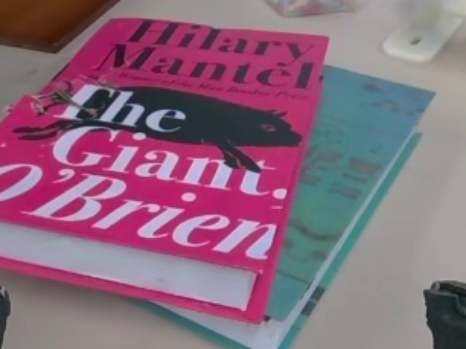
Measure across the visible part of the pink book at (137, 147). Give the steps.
Real size: about 15.6 cm
Edge pixels: (3, 119), (295, 181)
Size in pixels = sqrt((295 - 3)^2 + (181 - 119)^2) = 299 px
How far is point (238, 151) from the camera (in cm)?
29.4
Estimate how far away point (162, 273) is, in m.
0.254
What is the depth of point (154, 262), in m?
0.251
